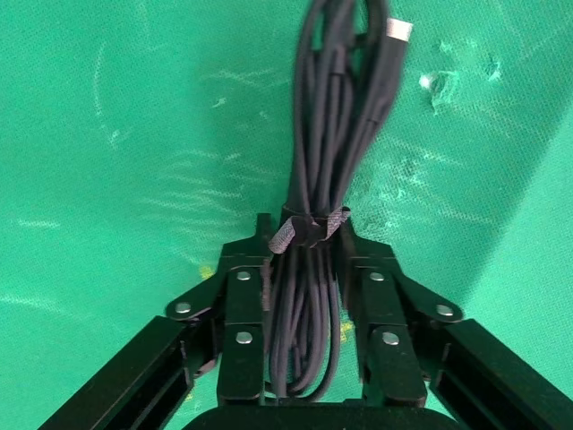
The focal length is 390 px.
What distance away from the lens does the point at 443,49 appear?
0.152 metres

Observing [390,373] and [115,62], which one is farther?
[115,62]

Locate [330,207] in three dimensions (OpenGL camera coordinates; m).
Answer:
(0.017, 0.003, -0.150)

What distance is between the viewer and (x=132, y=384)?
0.081 metres

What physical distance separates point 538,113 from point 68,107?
7.62 inches

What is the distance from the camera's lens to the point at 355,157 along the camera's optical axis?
146mm

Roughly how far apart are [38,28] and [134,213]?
0.273ft

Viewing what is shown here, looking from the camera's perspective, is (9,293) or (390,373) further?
(9,293)

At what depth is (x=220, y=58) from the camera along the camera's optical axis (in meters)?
0.156

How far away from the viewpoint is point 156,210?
17.2 centimetres

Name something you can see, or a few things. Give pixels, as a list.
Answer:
- thin black bundled data cable (322, 161)

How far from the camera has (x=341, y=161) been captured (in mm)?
147

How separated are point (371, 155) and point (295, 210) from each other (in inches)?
1.61

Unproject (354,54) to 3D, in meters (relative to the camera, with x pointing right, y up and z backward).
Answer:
(0.024, 0.058, -0.140)

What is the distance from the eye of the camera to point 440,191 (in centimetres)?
16.6

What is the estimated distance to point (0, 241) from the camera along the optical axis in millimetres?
178

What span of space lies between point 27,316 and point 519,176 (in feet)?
0.771
